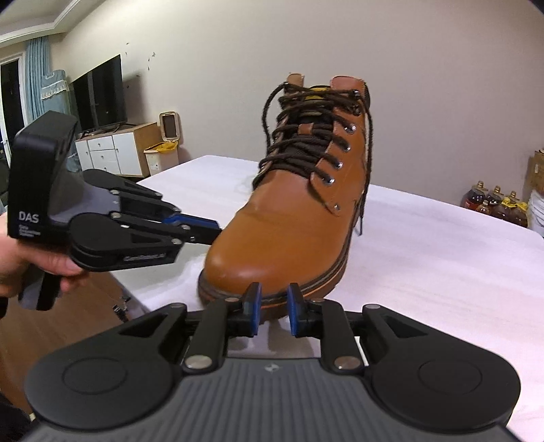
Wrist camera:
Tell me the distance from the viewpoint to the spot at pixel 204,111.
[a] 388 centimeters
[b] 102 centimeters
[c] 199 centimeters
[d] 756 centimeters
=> c
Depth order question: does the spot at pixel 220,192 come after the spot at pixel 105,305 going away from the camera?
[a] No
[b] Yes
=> a
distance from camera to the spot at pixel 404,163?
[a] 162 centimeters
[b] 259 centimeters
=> a
